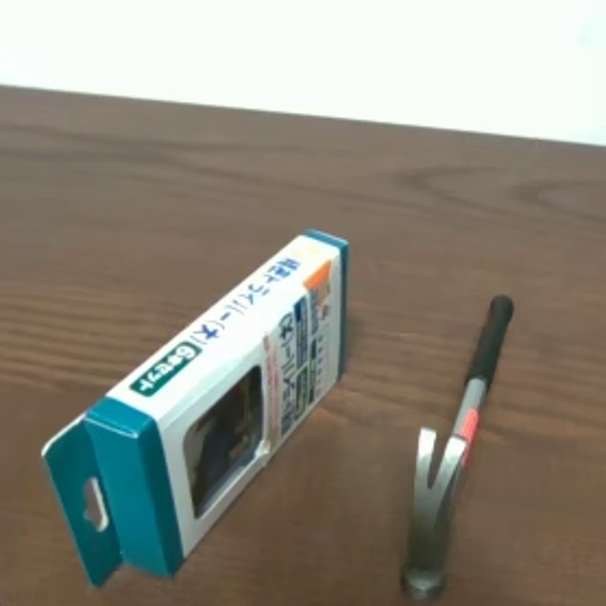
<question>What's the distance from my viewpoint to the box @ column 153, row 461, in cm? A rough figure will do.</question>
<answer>22 cm</answer>
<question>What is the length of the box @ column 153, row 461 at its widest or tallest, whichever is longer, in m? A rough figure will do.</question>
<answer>0.14 m</answer>
